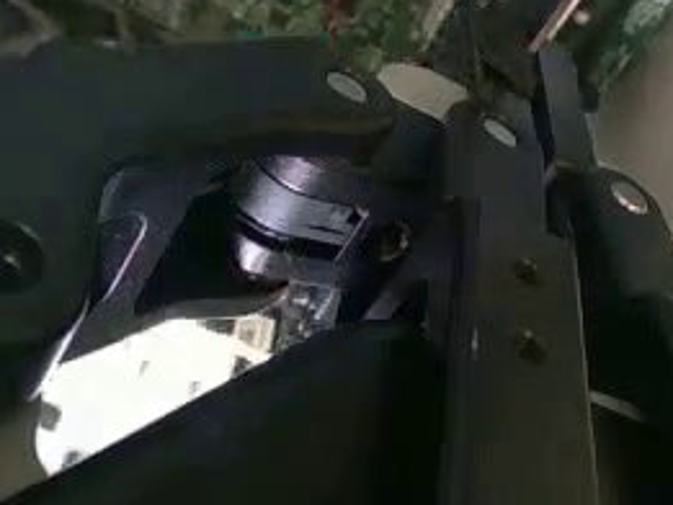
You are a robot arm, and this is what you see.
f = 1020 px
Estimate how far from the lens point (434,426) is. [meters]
0.077
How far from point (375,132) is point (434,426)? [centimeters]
4.2
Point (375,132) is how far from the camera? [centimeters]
11.1
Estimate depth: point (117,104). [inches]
3.6
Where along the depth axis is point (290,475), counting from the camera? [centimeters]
7.4
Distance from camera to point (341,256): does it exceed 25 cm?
no
